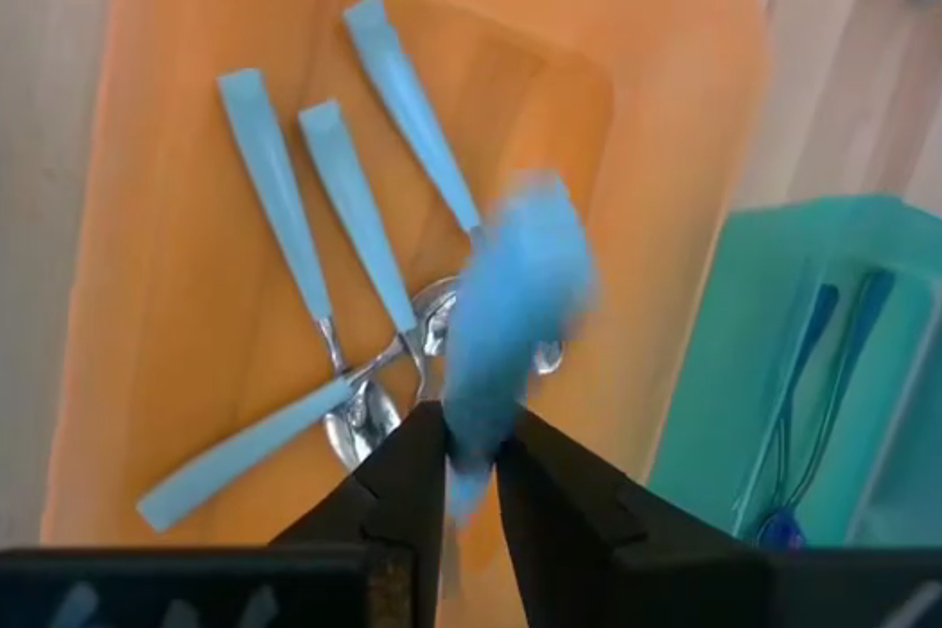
Should a rope on the teal handle near (239, 453) be pulled leftwards to centre it in the frame?
no
If this photo were printed on thin paper and viewed from the back against a light, which side would the pale-blue handle near (252, 113) be on, left or right?
right
